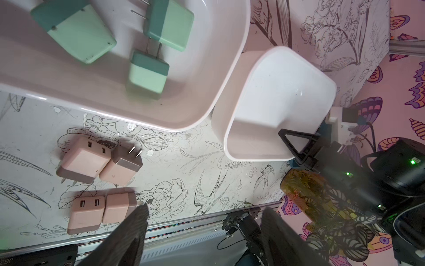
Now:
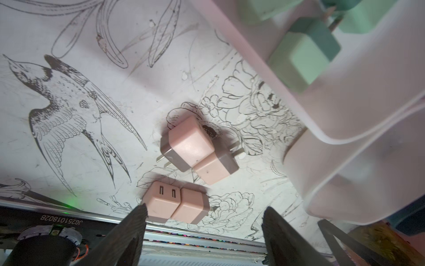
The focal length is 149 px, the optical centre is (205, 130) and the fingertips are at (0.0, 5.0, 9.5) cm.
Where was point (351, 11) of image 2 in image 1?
[160, 40]
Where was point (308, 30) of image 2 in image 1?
[134, 61]
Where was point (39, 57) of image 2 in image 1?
out of view
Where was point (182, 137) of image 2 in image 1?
[72, 158]
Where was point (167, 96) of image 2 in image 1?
[48, 129]
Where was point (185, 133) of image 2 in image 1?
[73, 154]
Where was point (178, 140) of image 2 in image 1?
[69, 161]
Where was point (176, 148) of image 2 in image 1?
[70, 167]
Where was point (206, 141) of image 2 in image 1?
[97, 154]
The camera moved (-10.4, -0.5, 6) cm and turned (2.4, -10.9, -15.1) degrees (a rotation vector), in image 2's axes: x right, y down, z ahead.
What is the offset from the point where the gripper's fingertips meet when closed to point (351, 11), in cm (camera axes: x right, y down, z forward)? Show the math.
Match in image 1: (160, 40)
Lens distortion: small
Corrected for the turn = (160, 40) rotated by (-2.4, 10.9, 15.1) degrees = (213, 46)
Disparity in x = 213 - 351 = -138 px
Pixels from centre = 213 - 205 = 8 px
Depth = (focal length × move right - pixels from centre × move ahead) / disparity = (149 × (-10.4) - 8 × 6) / (-138) = (-1549.6 - 48) / (-138) = -1597.6 / (-138) = 11.6 cm
Right of the camera ≈ 11.4 cm
Down from the camera ≈ -8.7 cm
From the fingertips = (right, down, depth) - fingertips = (11.4, -8.7, 11.6) - (0.0, 5.0, 9.5) = (11.4, -13.7, 2.1) cm
Between the fingers? no
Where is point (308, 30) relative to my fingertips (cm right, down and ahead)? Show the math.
Match in image 1: (134, 61)
Lens distortion: small
Corrected for the turn = (134, 61) rotated by (-2.4, 10.9, 15.1) degrees = (185, 61)
Disparity in x = 185 - 308 = -123 px
Pixels from centre = 185 - 205 = -20 px
Depth = (focal length × move right - pixels from centre × move ahead) / disparity = (149 × (-10.4) - (-20) × 6) / (-123) = (-1549.6 - (-120)) / (-123) = -1429.6 / (-123) = 11.6 cm
Right of the camera ≈ 8.0 cm
Down from the camera ≈ -7.3 cm
From the fingertips = (right, down, depth) - fingertips = (8.0, -7.3, 11.6) - (0.0, 5.0, 9.5) = (8.0, -12.3, 2.1) cm
Between the fingers? no
